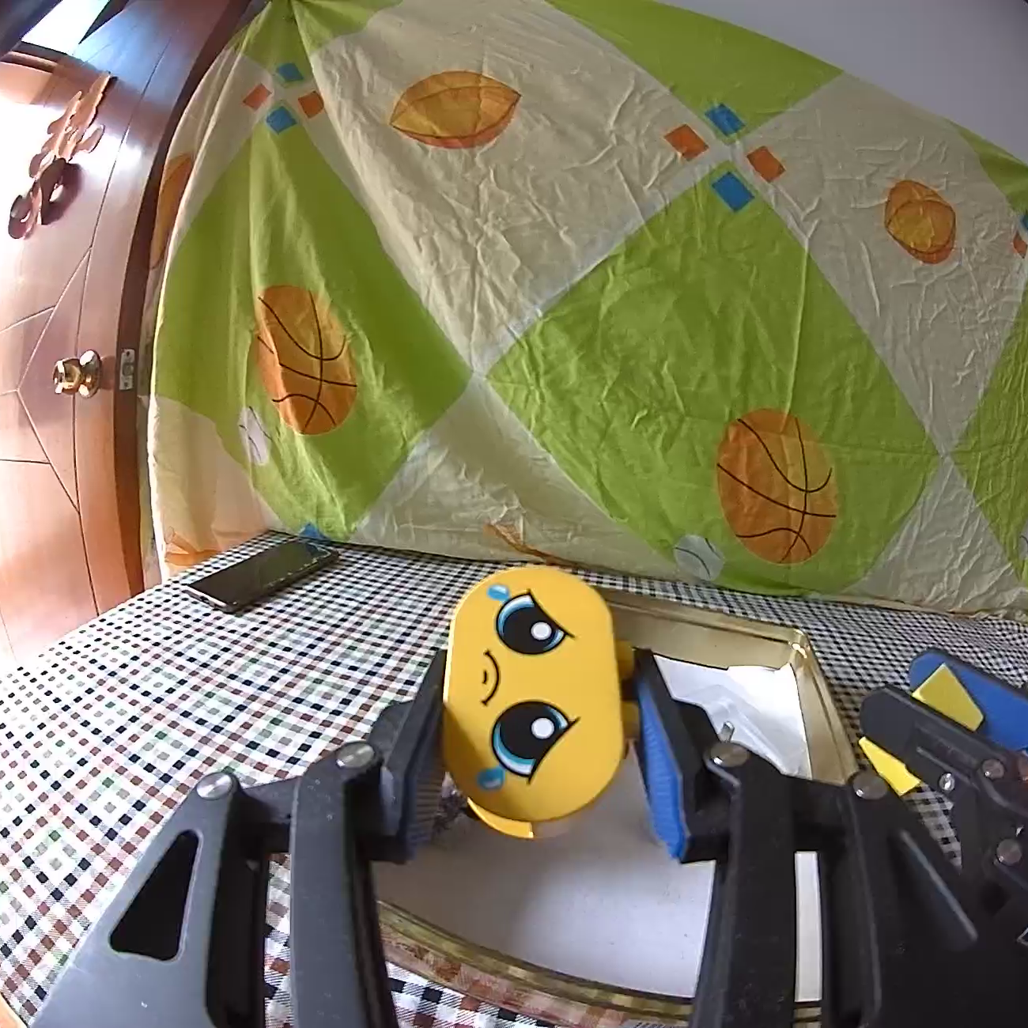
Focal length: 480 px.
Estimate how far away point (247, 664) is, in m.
0.276
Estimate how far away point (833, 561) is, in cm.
47.3
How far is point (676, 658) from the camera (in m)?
0.352
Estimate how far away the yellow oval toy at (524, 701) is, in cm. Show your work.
True size ≈ 3.8 cm
Edges: (443, 701), (624, 701)
Size in pixels = 624 − 443 = 181 px
Distance from the camera = focal length × true size ÷ size in pixels = 480 × 3.8 ÷ 181 = 10.1 cm
